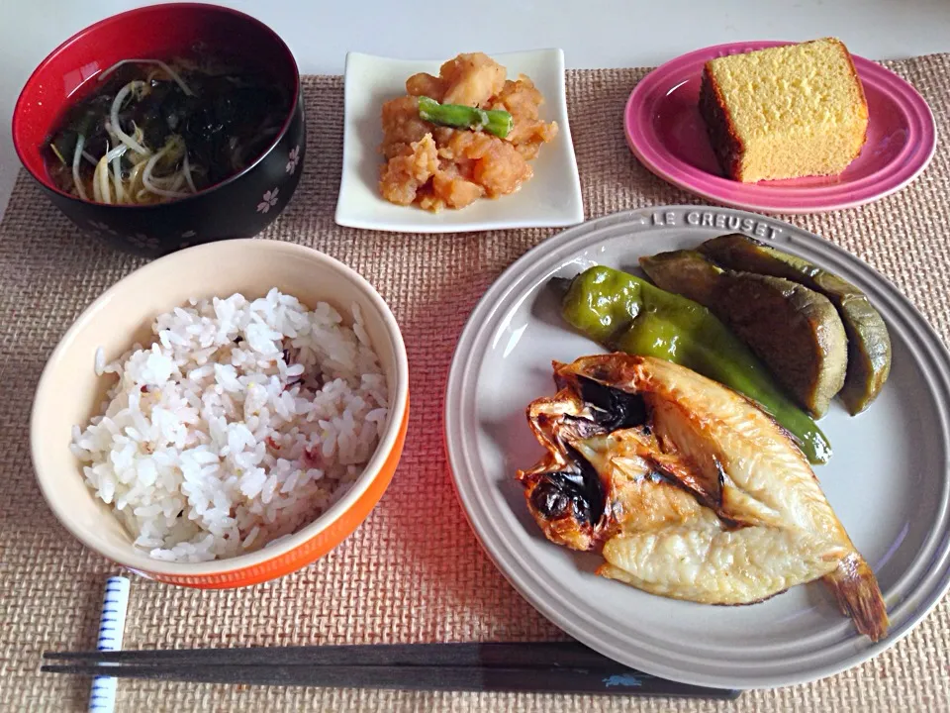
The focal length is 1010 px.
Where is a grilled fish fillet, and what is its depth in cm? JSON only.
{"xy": [687, 488], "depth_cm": 35.5}
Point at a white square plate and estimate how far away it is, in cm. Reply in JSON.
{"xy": [483, 214], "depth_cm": 43.0}
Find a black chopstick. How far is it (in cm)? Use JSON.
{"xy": [422, 678], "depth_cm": 33.5}
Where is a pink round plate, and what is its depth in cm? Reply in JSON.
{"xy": [701, 172], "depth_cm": 44.3}
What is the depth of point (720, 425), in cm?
35.3
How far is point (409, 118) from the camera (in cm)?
43.8
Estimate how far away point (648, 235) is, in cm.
42.0
